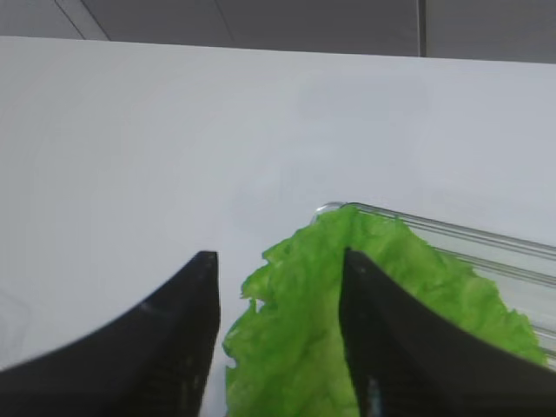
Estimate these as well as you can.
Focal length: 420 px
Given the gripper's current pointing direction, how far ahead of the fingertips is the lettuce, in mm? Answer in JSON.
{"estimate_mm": 11}
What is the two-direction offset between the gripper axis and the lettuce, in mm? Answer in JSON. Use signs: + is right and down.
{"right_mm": 4, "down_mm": 32}
